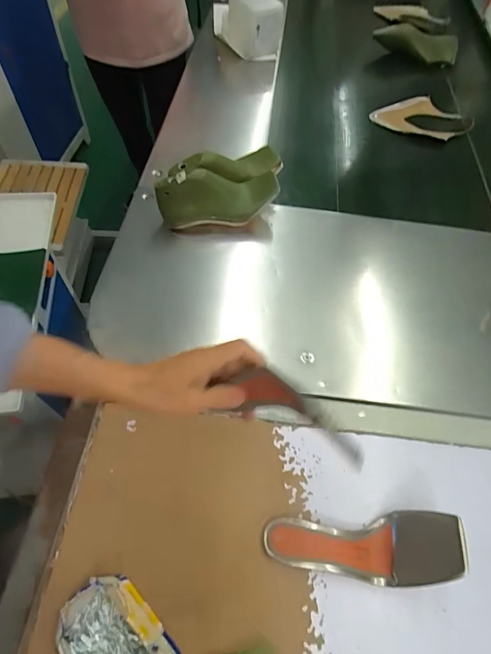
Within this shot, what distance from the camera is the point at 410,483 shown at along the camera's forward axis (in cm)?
47.3

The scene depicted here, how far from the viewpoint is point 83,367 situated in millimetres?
328

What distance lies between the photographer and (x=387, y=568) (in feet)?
1.349

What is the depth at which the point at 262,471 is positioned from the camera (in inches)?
18.49

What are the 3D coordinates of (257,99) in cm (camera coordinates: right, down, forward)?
(3.5, -66.0, 104.9)

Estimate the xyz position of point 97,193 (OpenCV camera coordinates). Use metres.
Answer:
(-0.557, -0.500, 1.357)

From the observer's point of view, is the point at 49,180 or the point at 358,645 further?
the point at 49,180

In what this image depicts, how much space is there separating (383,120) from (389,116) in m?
0.036

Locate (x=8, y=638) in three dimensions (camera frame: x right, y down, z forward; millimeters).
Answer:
(-244, 320, 372)

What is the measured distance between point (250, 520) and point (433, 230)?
1.990ft

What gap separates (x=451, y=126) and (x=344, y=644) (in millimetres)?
1110

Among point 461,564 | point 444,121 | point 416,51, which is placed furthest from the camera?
point 416,51

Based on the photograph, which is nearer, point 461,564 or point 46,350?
point 46,350

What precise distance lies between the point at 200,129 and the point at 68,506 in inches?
44.60

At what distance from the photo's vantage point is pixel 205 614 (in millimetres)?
397

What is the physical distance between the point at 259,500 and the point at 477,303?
533 millimetres

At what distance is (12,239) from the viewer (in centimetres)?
73.8

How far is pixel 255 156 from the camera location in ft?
2.361

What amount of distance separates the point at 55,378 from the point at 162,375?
96 millimetres

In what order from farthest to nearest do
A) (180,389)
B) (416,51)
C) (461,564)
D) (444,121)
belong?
(416,51), (444,121), (461,564), (180,389)

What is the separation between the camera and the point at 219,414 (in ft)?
1.668

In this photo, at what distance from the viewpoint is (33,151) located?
1254mm

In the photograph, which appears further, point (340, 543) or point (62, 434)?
point (62, 434)
